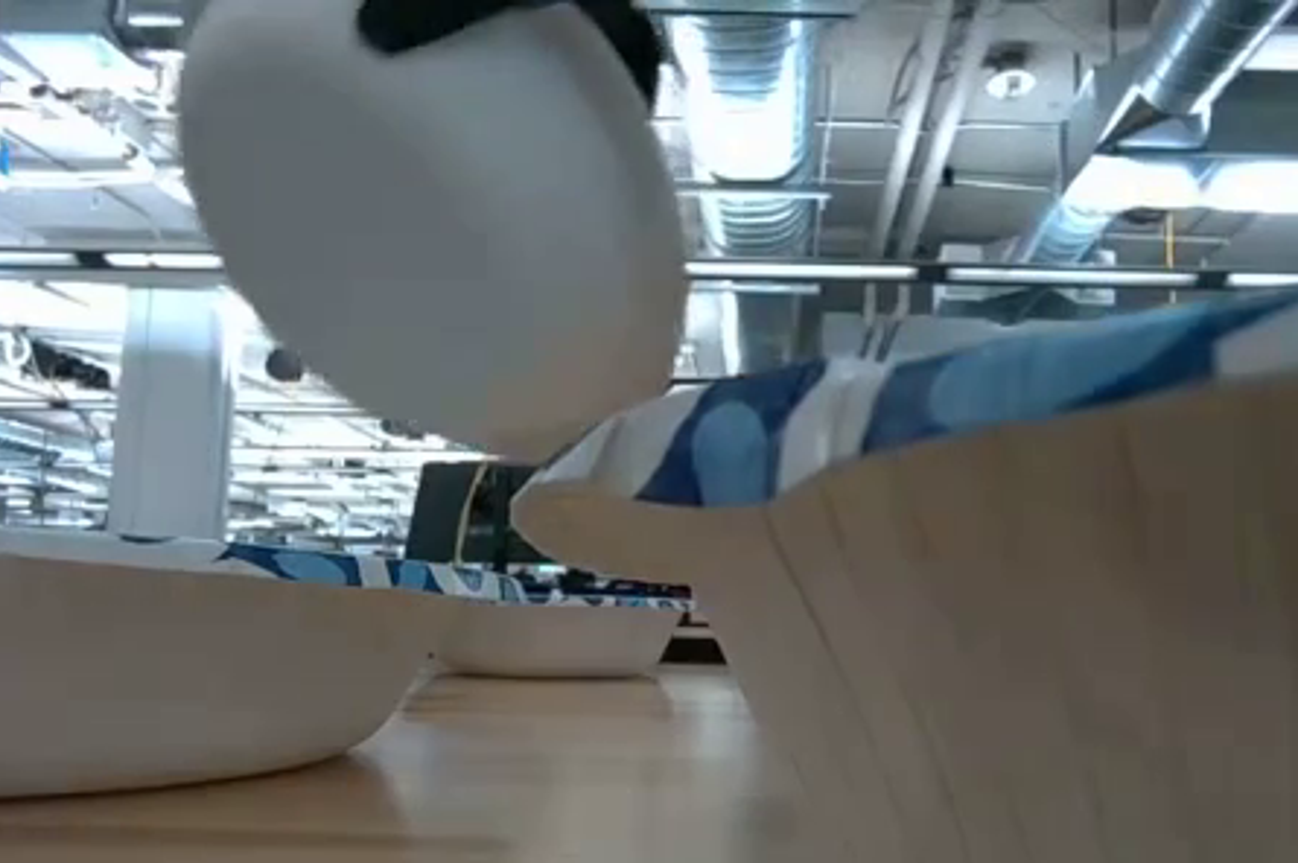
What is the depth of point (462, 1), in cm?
22.9
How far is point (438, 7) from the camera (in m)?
0.23
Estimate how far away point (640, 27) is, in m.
0.31
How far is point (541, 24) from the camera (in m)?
0.25
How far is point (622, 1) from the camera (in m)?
0.26
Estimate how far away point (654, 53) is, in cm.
30.9
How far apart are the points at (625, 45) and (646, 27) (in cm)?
1.0
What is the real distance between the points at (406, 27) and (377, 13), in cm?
0.7
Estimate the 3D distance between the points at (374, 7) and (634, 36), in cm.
10.8
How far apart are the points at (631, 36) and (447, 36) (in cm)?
9.0
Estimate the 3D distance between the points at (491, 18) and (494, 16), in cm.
0.1
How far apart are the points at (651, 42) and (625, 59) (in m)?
0.02
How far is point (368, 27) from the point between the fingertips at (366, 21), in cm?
0.2
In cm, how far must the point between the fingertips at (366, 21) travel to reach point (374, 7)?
0.5
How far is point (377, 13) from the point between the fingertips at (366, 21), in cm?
0.5
